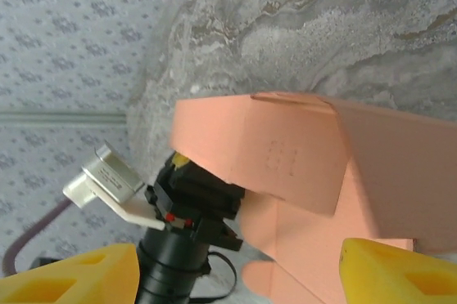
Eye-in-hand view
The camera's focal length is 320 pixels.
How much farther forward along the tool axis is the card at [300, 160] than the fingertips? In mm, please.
Around 36 millimeters to go.
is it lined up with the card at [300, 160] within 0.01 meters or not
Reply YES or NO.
NO
